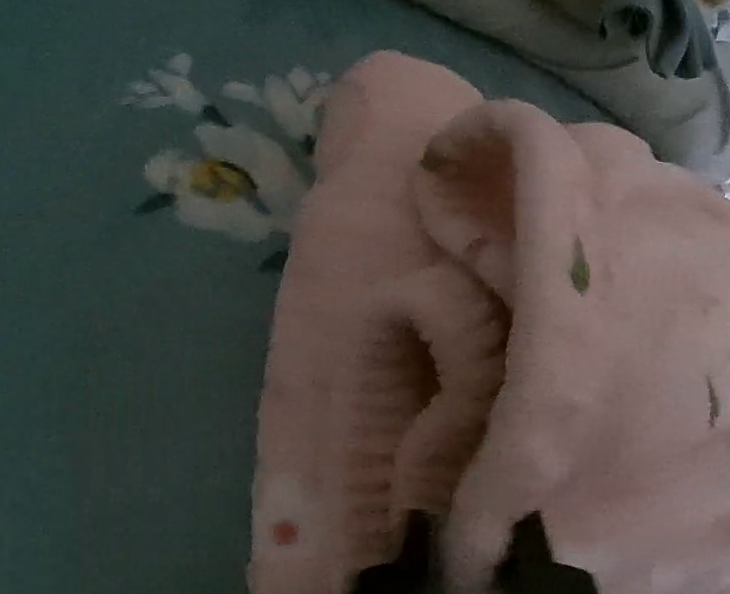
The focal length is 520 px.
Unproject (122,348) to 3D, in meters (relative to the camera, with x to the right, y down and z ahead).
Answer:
(-0.079, 0.013, 0.154)

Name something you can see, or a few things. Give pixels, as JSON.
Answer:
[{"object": "pink fleece garment", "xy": [589, 334]}]

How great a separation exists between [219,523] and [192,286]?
78 mm

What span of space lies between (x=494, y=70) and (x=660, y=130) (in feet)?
0.520

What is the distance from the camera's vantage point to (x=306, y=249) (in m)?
0.165

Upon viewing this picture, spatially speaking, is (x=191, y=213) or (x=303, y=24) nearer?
(x=191, y=213)

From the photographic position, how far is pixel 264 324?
17.7 cm

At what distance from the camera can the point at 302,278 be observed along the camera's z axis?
16.3 centimetres

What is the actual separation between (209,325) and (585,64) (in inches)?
10.90

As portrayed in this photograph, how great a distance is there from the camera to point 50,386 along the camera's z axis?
0.461 ft

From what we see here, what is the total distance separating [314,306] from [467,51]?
7.10 inches

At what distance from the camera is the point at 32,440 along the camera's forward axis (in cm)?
13.3

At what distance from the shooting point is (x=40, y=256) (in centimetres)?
14.8

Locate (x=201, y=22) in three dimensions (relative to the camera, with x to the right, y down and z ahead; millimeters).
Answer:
(-74, -119, 193)

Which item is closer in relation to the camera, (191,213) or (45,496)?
(45,496)

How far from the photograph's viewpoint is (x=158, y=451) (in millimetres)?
150

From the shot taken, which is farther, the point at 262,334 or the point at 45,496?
the point at 262,334

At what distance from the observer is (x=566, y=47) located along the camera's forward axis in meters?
0.284
